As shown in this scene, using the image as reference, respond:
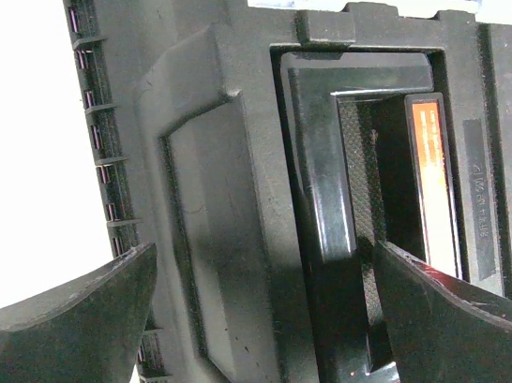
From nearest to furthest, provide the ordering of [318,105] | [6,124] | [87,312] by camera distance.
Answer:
[87,312]
[318,105]
[6,124]

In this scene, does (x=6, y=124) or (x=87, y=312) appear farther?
(x=6, y=124)

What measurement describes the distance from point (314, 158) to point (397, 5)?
8.0 cm

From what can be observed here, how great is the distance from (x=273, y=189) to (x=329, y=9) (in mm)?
71

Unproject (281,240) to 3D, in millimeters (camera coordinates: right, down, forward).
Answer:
(9, 16, 120)

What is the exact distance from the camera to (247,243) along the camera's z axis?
0.123m

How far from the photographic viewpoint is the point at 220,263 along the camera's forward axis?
139 millimetres

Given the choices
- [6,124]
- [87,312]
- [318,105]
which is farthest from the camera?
[6,124]

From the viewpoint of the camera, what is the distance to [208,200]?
0.459 feet

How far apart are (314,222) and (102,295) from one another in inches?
2.72

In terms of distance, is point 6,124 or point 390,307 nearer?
point 390,307

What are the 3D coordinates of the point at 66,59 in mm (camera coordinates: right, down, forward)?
(-129, -90, 257)

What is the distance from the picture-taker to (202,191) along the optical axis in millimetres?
142

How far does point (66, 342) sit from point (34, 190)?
0.652 feet

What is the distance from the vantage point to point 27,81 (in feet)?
0.812

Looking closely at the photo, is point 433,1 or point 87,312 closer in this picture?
point 87,312

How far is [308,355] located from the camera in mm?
123

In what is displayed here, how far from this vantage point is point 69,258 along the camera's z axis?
0.838ft

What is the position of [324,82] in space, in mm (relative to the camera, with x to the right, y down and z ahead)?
(24, -38, 128)

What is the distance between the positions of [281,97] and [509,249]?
13.9cm

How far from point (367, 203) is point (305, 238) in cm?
3.7

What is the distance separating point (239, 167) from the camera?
120 millimetres

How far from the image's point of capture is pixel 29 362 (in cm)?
6.9
